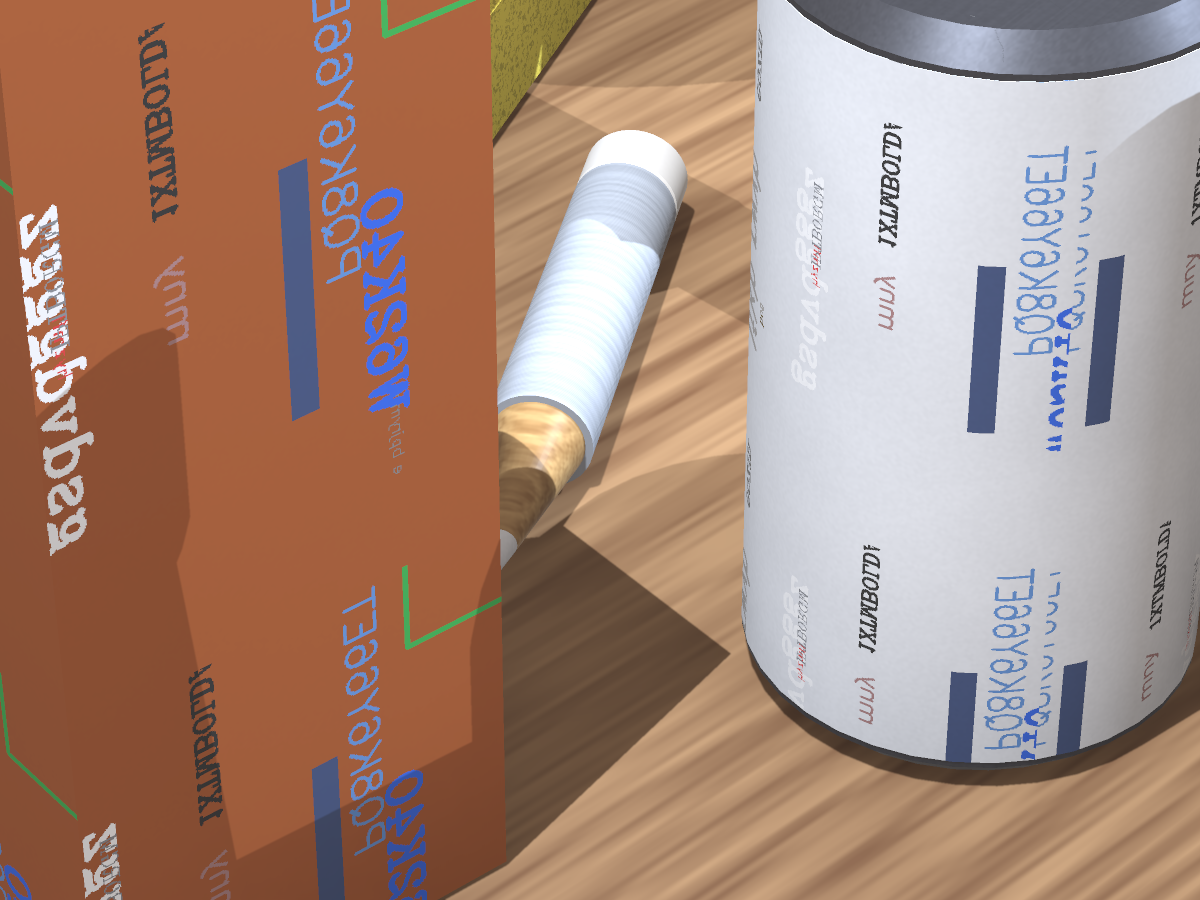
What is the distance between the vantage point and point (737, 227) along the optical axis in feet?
2.296

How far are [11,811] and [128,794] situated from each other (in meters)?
0.020

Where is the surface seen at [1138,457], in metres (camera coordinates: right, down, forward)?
(0.072, 0.001, 0.560)

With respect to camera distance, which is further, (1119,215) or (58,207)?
(1119,215)

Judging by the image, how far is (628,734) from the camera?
0.599 metres

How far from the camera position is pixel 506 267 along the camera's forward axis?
69.1cm

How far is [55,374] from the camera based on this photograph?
0.476 meters

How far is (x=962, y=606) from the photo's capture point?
56.9cm

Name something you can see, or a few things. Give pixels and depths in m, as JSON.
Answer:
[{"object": "marker", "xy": [582, 323], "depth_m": 0.649}]

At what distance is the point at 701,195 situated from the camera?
2.321ft

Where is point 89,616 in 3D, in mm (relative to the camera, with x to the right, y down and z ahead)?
(-61, 20, 499)

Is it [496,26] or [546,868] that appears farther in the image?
[496,26]

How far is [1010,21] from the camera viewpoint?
520 mm

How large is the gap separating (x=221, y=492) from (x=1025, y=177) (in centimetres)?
10.9

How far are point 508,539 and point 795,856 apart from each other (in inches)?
2.77

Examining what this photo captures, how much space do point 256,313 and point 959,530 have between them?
115 mm

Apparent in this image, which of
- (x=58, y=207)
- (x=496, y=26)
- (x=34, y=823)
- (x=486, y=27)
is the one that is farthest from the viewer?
(x=496, y=26)

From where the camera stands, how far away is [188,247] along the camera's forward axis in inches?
18.91
